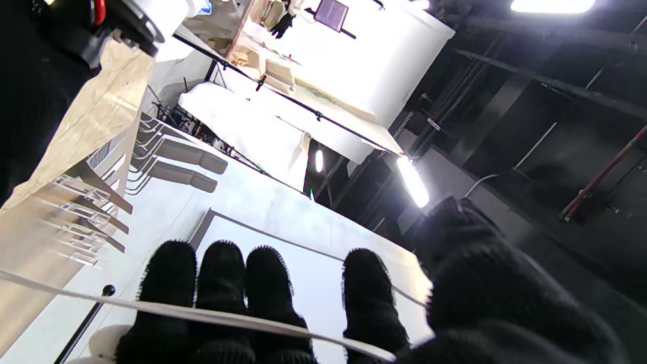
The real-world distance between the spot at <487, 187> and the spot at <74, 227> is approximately 3.21 m.
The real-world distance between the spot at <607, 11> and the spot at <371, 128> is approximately 2.23 m.
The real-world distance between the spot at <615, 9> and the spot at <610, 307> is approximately 2.28 m.
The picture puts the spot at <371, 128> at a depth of 2.46 m.
